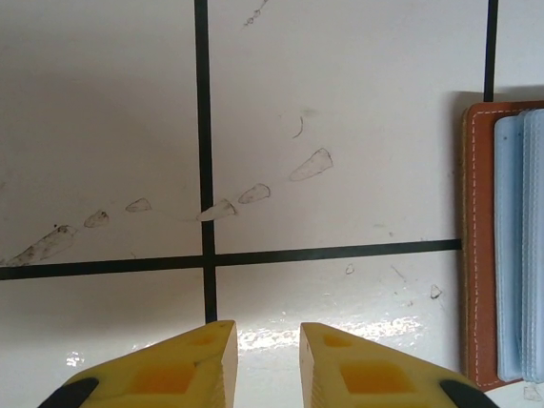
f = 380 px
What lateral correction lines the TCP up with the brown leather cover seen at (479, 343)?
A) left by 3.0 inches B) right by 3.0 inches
B
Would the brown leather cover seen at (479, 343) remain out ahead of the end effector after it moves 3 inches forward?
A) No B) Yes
A
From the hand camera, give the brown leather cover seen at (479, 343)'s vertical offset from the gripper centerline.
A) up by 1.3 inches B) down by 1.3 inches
B
